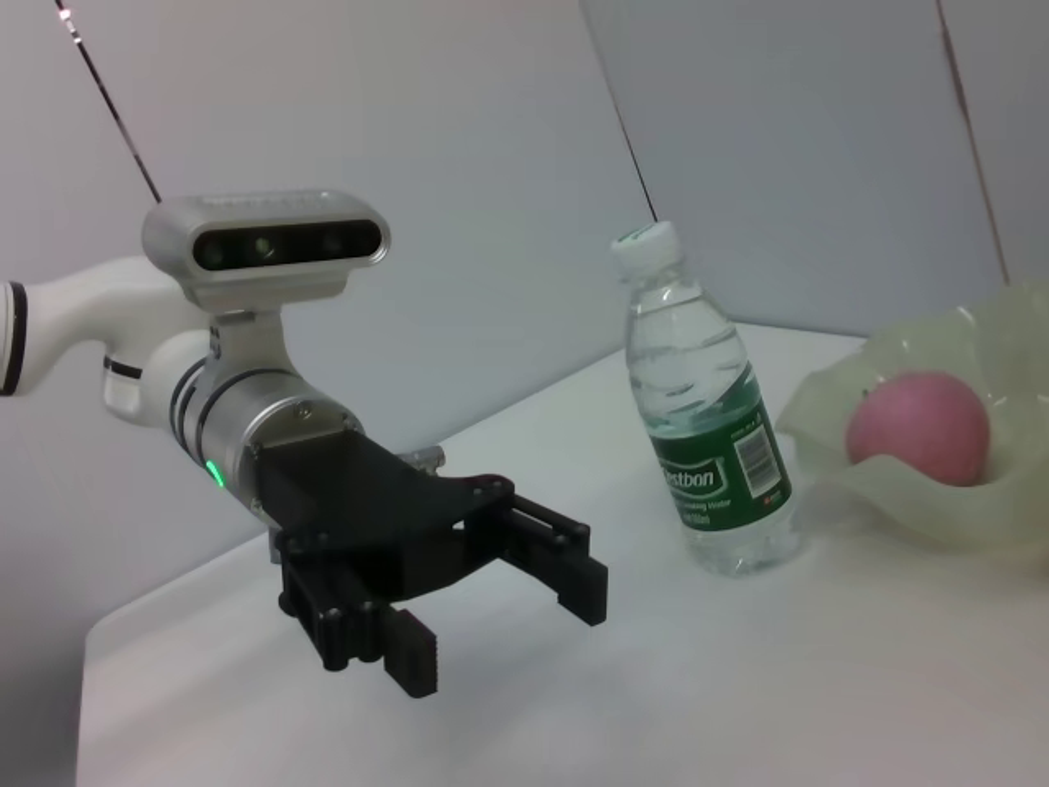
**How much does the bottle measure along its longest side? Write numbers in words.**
One hundred seventy-nine millimetres.

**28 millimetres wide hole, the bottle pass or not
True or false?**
False.

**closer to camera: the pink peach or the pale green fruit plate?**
The pale green fruit plate.

